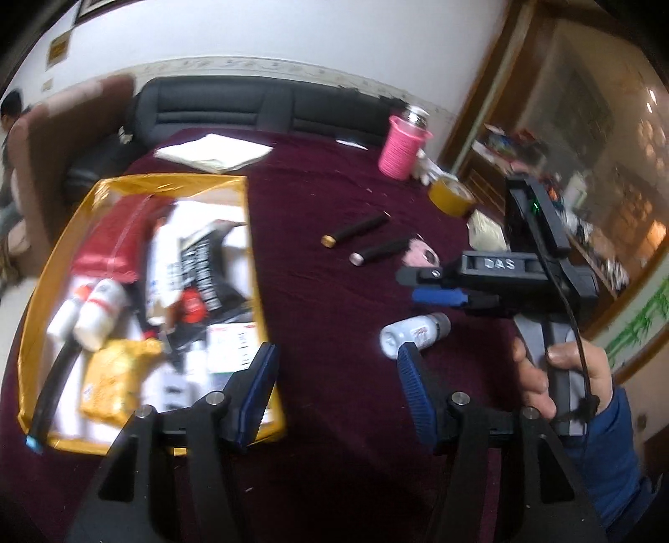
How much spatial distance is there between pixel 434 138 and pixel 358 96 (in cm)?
71.9

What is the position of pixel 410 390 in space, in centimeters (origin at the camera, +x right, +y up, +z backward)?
(3.0, -4.3, -9.3)

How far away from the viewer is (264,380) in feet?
0.307

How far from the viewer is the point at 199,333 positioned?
0.551 ft

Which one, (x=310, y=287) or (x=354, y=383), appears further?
(x=310, y=287)

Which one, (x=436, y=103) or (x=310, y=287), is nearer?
(x=310, y=287)

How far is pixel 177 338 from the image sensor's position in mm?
164

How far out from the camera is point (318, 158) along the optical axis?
20.09 inches

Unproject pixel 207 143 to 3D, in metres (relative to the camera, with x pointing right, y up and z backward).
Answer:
(-0.274, 0.300, -0.445)

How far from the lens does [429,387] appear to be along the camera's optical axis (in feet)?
0.272

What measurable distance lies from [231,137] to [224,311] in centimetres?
50.5

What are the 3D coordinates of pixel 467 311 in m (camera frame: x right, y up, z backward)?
(0.137, -0.029, -0.239)

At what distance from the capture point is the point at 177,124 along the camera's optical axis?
3.287 ft

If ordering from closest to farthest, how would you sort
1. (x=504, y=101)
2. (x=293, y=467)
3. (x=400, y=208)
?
(x=293, y=467), (x=400, y=208), (x=504, y=101)

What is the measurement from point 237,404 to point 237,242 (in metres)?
0.175

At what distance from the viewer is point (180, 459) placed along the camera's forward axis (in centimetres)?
12.0

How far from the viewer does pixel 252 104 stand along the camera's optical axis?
3.550ft

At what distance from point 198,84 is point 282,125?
57.1 centimetres

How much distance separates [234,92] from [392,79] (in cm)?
99.9

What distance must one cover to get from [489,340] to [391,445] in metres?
0.200

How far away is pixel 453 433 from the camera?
0.063 metres

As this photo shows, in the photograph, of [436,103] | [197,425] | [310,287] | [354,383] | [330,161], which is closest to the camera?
[197,425]

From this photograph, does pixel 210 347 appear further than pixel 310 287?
No
